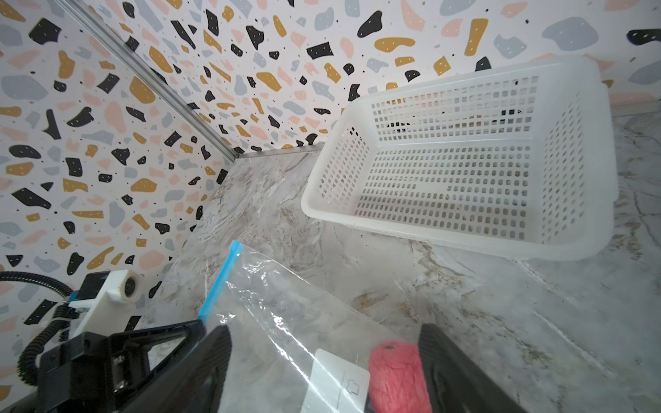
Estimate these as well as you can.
Is the white perforated plastic basket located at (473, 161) located at the right of the gripper, in this picture?

yes

How much farther forward along the gripper's axis is the white perforated plastic basket than the fingertips, in centimeters? Round it. Just the number.

31

